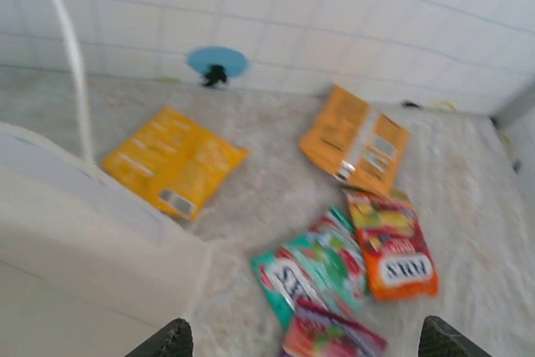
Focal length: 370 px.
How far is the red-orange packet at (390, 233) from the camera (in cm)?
52.4
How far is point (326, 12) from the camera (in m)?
0.51
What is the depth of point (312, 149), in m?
0.54
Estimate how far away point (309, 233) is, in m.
0.49
